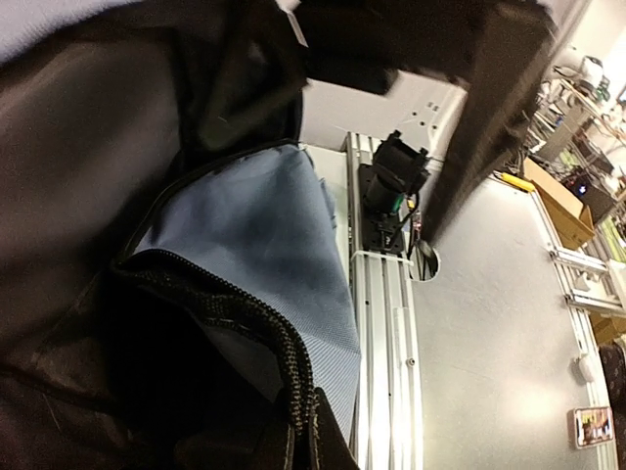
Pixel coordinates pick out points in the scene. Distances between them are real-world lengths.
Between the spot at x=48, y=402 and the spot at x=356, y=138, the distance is 68.3 centimeters.
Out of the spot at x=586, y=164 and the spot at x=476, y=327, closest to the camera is the spot at x=476, y=327.
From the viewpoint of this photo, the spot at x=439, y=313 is 47.5 centimeters away.
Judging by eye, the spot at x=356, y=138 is 69.4 centimeters from the camera.
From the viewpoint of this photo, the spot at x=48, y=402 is 15.3 centimeters away.
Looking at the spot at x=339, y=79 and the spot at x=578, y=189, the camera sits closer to the spot at x=339, y=79.
